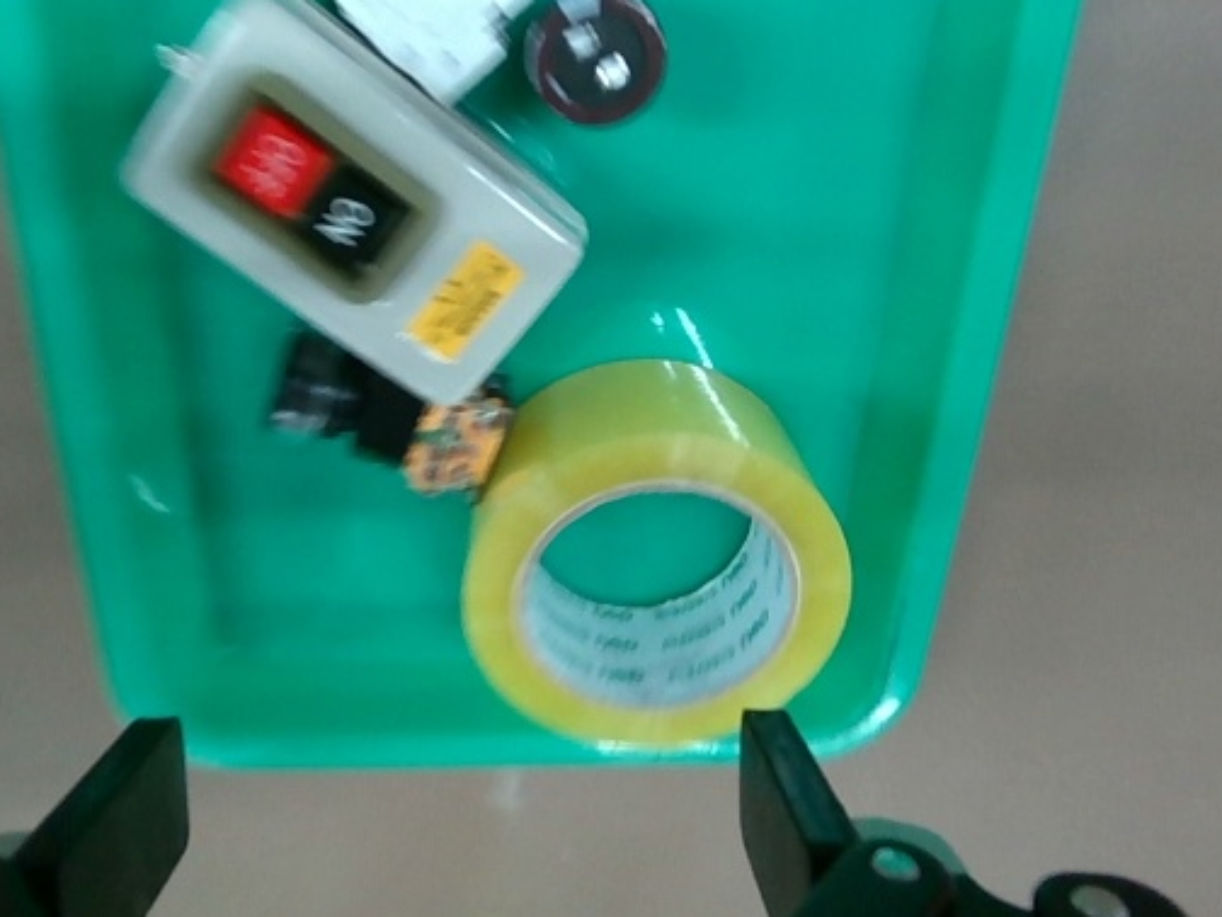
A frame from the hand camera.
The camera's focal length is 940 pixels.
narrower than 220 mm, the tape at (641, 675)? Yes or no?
Yes.
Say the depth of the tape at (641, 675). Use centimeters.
~29.8 cm.
